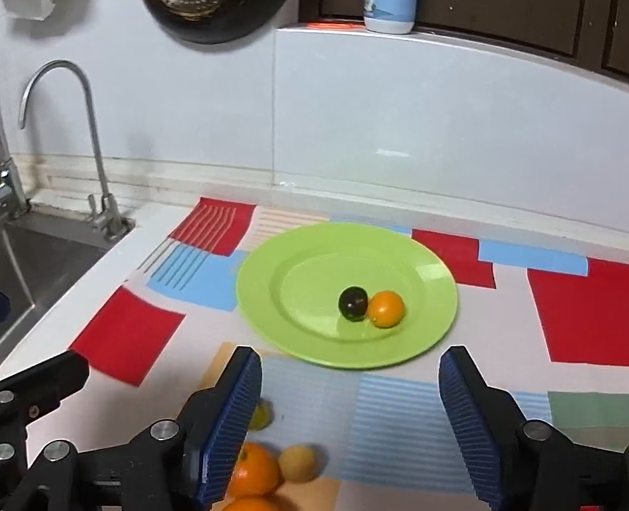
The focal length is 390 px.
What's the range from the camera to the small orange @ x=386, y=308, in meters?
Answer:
About 0.337 m from the camera.
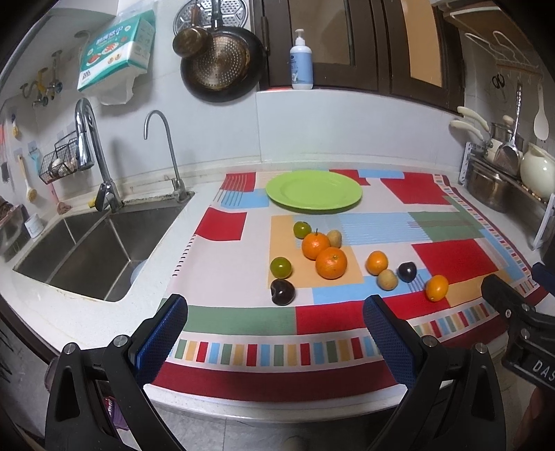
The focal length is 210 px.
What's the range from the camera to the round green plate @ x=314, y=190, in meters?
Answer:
About 0.485 m from the camera.
